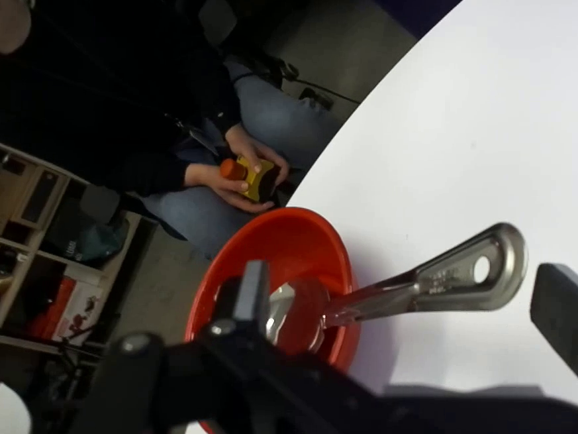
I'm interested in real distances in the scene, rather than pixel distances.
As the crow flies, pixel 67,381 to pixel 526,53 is 203.4 cm.
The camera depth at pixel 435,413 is 8.6 cm.
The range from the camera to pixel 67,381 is 191.8 cm.
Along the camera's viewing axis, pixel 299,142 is 96.0 cm out.
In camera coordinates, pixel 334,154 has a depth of 43.9 cm.
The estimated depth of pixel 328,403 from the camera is 8.3 cm.
